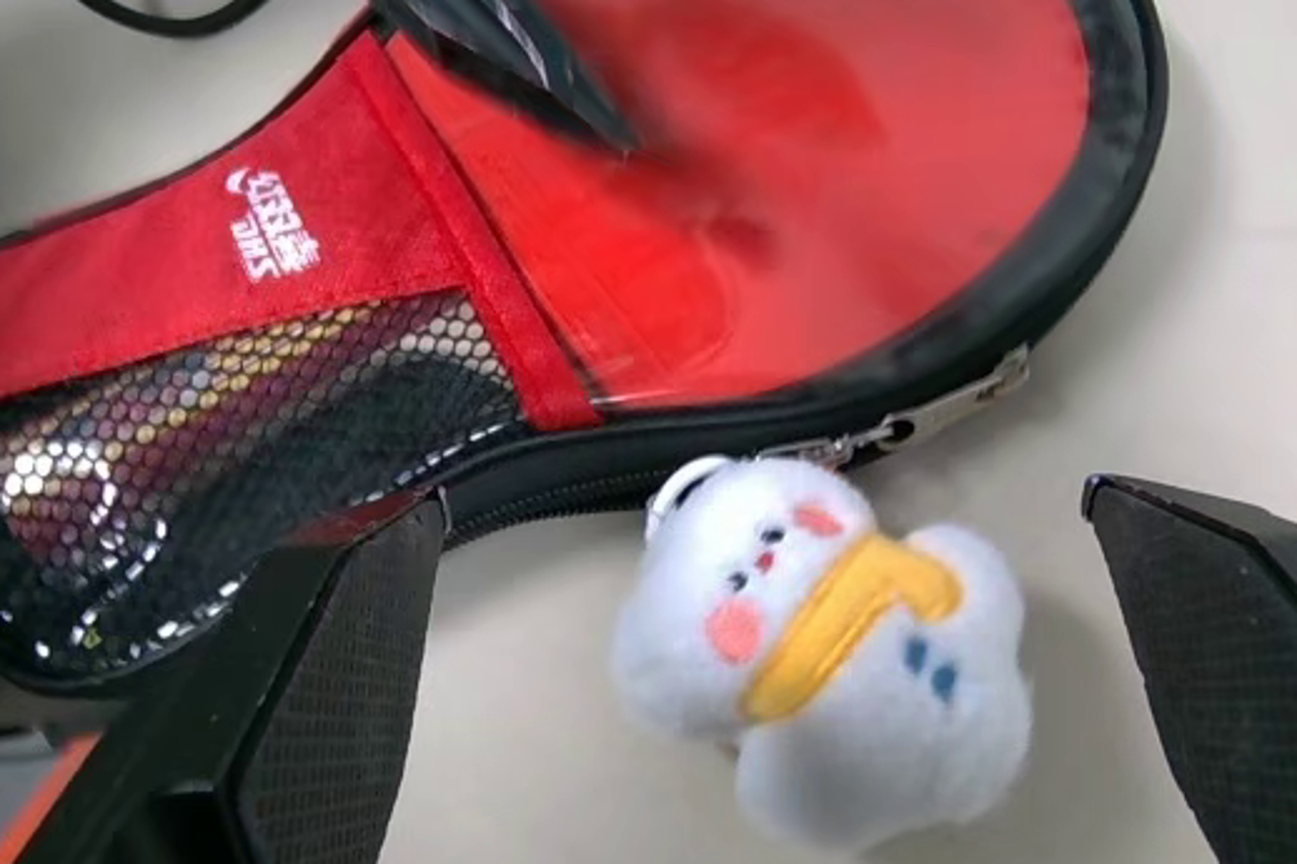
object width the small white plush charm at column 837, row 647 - 6 cm
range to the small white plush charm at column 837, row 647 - 14 cm
